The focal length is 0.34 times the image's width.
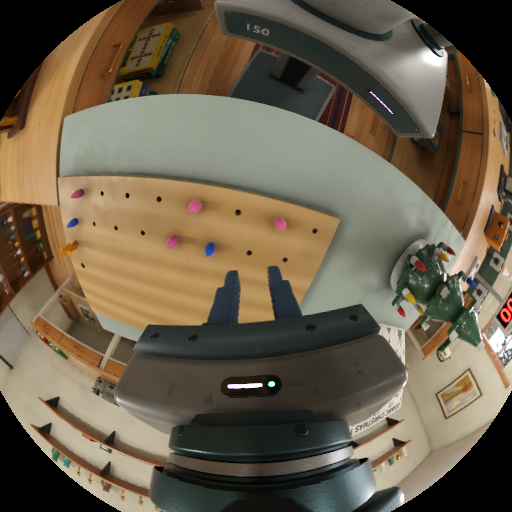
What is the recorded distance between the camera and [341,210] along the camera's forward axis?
220 millimetres

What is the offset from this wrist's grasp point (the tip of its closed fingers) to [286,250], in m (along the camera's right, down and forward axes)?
(0.042, -0.027, 0.065)

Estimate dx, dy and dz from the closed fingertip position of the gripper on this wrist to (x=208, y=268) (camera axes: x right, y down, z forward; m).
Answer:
(-0.064, -0.003, 0.073)

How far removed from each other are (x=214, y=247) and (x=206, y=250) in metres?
0.01

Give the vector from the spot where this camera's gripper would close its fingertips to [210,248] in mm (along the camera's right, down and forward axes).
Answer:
(-52, -29, 39)

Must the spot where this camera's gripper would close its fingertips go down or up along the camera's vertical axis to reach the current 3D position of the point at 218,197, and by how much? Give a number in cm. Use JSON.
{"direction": "up", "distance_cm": 8.7}

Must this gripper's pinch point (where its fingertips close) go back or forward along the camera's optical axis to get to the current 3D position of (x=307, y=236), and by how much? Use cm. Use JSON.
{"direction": "forward", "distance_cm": 5.6}

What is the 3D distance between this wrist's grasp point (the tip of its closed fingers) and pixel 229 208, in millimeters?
87

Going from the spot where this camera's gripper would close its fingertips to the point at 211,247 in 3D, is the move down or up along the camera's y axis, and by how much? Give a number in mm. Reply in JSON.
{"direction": "up", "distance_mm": 30}

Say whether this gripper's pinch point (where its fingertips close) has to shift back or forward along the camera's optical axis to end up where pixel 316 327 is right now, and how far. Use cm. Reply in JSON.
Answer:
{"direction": "back", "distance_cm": 9.7}

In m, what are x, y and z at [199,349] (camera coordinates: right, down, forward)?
(-0.023, 0.037, 0.060)

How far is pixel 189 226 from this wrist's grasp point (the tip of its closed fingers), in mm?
106

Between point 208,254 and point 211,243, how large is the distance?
0.02 m

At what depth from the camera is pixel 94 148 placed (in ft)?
0.46

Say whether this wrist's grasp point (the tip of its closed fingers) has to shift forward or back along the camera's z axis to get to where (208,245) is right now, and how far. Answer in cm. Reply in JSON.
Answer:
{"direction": "forward", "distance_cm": 4.2}

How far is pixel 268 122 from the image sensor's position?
16.0 centimetres

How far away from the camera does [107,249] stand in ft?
0.68

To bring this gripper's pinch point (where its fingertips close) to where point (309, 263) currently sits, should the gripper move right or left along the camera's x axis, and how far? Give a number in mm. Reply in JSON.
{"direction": "right", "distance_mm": 78}

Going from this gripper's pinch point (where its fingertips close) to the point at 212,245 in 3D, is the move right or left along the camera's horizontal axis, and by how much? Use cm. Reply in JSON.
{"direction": "left", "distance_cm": 5.1}
